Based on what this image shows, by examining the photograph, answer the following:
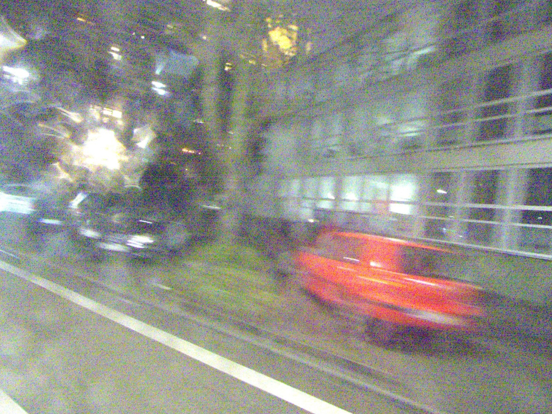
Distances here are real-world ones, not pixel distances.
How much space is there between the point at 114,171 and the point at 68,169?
4.16 m

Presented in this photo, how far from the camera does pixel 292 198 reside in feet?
77.7

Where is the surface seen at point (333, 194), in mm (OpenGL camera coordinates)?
(3335, 689, -19735)

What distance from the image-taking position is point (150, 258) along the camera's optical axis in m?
7.99

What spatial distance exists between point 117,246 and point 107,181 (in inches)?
516

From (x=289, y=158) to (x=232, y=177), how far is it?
17.7 m

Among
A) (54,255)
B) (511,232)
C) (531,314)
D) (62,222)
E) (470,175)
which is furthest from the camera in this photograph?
(470,175)

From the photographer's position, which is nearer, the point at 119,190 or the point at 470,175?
the point at 470,175

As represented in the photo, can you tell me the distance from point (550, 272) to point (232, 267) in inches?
344

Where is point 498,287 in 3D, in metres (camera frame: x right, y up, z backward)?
(6.90, -2.39, -10.37)

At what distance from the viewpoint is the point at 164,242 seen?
27.7 feet

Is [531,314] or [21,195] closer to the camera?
[531,314]

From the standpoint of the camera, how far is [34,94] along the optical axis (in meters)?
16.9

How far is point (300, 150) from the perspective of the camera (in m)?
26.8

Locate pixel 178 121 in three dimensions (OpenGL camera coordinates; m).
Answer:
(-4.59, 3.92, -16.76)

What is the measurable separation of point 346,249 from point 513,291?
7.55 meters

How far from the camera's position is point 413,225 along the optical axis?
14.8 meters

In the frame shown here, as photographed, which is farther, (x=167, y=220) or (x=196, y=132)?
(x=196, y=132)

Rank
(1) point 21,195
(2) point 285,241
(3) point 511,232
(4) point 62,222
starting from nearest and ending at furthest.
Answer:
(4) point 62,222
(3) point 511,232
(1) point 21,195
(2) point 285,241

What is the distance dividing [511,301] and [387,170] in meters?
8.10

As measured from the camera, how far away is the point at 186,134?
13989mm

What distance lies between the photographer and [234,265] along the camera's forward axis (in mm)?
7713

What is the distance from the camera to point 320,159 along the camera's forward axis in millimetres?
21469
